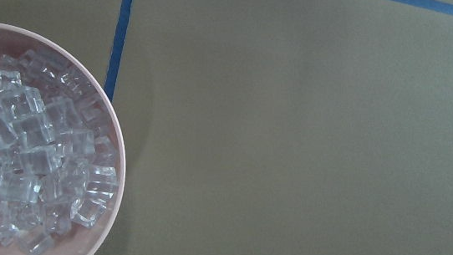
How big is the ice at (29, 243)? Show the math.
Physical size ≈ 2.6 cm
Endpoints: (20, 250), (45, 233)
Apparent size = √((45 - 20)² + (250 - 233)²) = 30 px
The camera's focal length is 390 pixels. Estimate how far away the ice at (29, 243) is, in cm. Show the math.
Distance from the camera = focal length · physical size / apparent size = 390 · 2.6 / 30 = 33.8 cm
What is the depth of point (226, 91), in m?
0.374
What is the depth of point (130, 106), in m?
0.370
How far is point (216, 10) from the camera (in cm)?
36.9
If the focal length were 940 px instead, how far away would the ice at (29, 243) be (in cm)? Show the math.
Distance from the camera = focal length · physical size / apparent size = 940 · 2.6 / 30 = 81.5 cm
